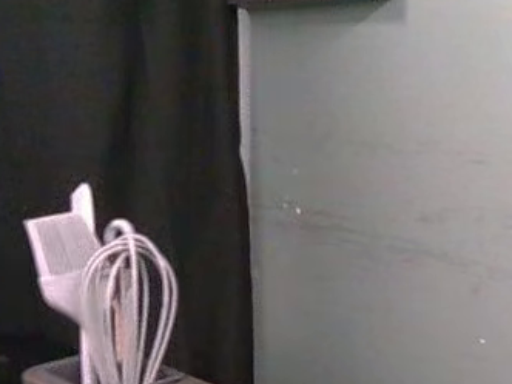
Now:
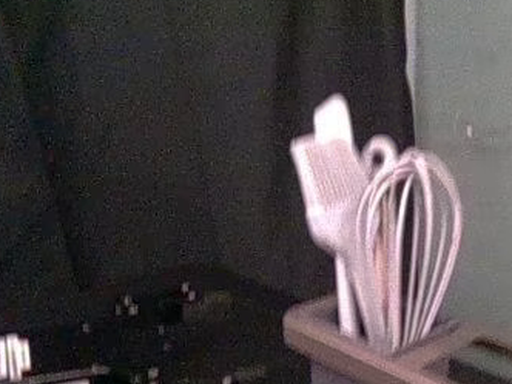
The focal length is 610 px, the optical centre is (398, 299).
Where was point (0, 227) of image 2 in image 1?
out of view
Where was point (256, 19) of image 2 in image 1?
[87, 99]
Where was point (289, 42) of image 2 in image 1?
[121, 122]
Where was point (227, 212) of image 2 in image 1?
hidden
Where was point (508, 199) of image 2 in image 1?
[331, 274]
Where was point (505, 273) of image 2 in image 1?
[331, 343]
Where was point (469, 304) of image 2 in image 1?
[301, 372]
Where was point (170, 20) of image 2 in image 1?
out of view
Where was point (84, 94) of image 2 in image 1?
out of view
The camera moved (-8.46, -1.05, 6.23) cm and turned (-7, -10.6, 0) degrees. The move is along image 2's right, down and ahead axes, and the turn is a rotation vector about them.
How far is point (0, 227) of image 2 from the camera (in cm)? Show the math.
Same point in image 1: out of view, so can't triangulate
Depth: about 67.3 cm
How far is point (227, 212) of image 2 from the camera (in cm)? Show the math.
Same point in image 1: hidden, so can't triangulate
Depth: about 85.7 cm
